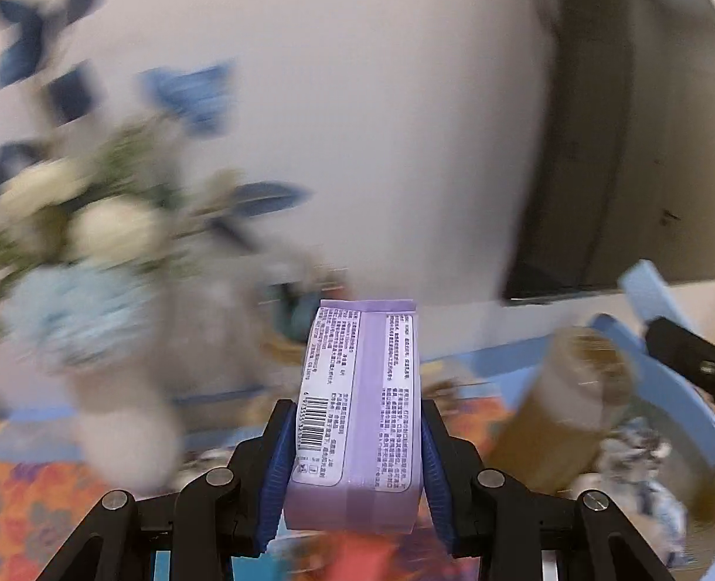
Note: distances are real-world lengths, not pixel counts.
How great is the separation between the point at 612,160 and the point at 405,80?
21.1 centimetres

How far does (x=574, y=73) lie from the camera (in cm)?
21.3

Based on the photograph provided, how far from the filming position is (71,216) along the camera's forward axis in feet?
0.514

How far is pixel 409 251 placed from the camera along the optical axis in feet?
1.237

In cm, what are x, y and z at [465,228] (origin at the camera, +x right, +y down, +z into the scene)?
(12.0, -7.0, 38.6)

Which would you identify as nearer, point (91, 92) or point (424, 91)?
point (91, 92)

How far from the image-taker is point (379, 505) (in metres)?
0.083

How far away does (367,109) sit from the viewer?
0.930 ft

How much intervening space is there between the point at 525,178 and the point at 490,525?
40.1cm

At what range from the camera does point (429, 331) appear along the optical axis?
0.451m

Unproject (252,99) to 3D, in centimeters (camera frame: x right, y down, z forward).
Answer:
(-8.2, -15.2, 24.8)

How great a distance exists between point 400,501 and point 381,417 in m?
0.025

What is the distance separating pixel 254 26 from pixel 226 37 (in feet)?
0.074

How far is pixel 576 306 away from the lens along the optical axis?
0.561m

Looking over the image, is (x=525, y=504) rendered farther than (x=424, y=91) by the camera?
No

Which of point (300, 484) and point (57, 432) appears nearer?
point (300, 484)

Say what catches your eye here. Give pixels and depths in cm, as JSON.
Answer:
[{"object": "purple packet", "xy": [360, 413], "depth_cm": 9.6}]

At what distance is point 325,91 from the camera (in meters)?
0.264
